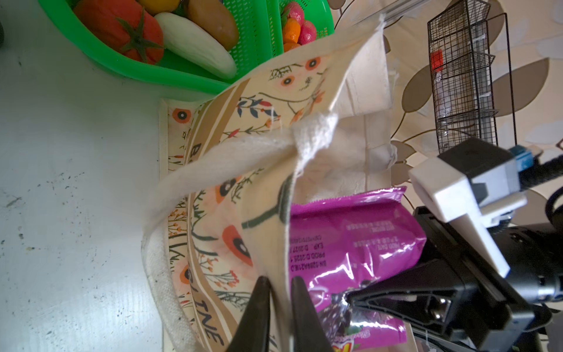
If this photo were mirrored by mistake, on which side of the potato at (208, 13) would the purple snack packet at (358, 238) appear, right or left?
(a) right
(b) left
b
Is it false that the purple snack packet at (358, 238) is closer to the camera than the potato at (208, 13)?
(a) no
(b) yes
a
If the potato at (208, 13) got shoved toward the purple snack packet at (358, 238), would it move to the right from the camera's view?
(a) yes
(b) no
a
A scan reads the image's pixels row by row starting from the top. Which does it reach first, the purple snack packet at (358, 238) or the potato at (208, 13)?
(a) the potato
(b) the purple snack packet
a
